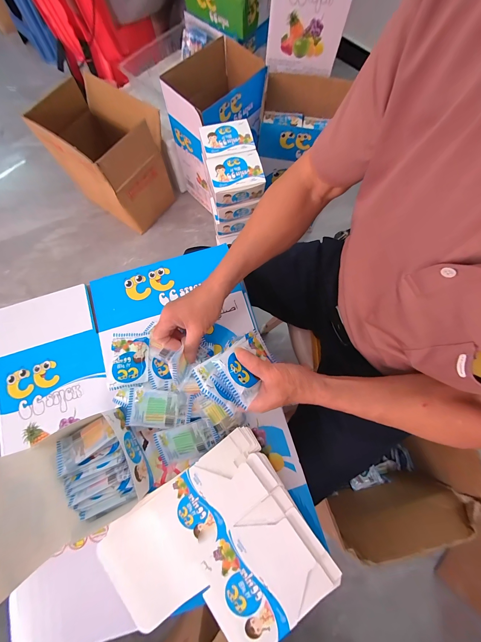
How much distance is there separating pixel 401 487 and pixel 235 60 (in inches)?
63.57

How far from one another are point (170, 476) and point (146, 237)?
1.02 m

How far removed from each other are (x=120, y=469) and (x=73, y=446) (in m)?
0.09

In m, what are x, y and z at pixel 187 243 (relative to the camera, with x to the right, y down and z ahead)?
(-0.256, -0.377, 1.183)

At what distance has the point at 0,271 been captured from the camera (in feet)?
3.43

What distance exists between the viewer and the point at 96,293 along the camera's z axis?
0.49m

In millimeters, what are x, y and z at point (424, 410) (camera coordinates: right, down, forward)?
(231, 113, 305)

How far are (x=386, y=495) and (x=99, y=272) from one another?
1.33 m

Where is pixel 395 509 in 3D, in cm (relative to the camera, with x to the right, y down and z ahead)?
(41.0, 50.0, 64.3)

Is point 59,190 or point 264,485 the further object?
point 59,190

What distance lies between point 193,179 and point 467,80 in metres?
1.05

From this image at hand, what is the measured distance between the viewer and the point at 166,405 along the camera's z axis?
40.2 cm

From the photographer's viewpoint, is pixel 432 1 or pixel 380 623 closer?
pixel 432 1

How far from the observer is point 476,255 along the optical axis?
191mm

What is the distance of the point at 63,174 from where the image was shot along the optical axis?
121.2 centimetres

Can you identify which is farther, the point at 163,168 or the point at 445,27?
the point at 163,168

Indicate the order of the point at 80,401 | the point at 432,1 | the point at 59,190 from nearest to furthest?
the point at 432,1, the point at 80,401, the point at 59,190

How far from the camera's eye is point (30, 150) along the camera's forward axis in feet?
3.76

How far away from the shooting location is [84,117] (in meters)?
0.97

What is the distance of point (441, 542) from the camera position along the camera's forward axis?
54.1cm

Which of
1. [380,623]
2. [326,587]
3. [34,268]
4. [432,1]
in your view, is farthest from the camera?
[34,268]

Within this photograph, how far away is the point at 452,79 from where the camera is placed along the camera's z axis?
0.582ft

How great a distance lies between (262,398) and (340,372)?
26.1 cm
